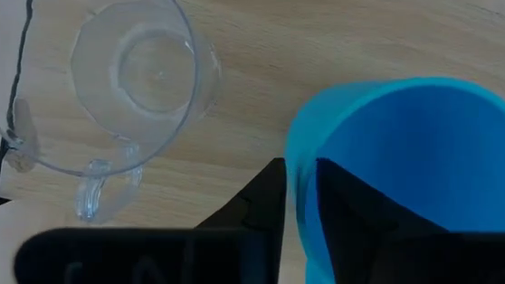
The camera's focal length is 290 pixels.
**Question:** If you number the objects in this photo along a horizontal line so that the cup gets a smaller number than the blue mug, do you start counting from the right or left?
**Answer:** left

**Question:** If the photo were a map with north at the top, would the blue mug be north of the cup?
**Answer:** no

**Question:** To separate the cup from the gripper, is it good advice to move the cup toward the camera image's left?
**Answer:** yes

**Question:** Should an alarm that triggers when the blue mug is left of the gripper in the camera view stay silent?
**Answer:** yes

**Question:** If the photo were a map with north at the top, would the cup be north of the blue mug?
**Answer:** yes

